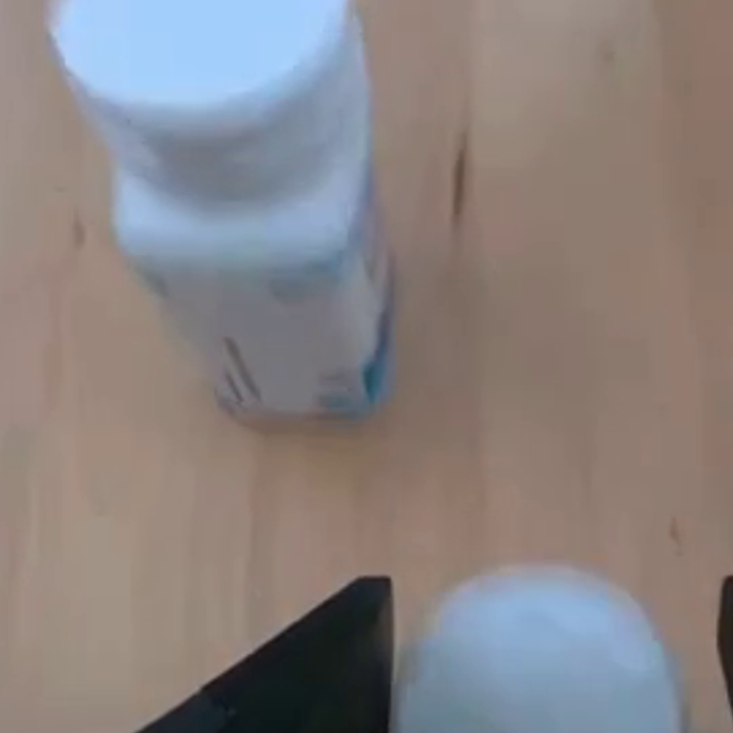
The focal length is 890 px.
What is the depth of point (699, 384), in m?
0.18
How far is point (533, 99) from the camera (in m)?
0.21
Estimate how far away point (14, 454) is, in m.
0.18
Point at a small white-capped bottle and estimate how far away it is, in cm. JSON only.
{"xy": [536, 720], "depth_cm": 9.5}
